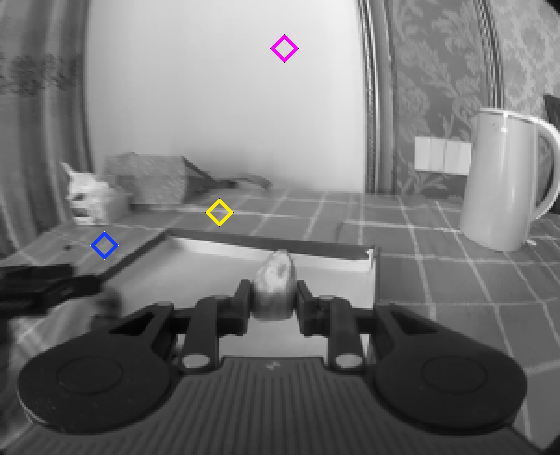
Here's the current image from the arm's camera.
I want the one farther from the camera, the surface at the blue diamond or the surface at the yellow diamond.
From the camera's viewpoint, the farther of the surface at the blue diamond and the surface at the yellow diamond is the surface at the yellow diamond.

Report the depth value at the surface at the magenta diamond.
From the look of it, the surface at the magenta diamond is 0.657 m from the camera.

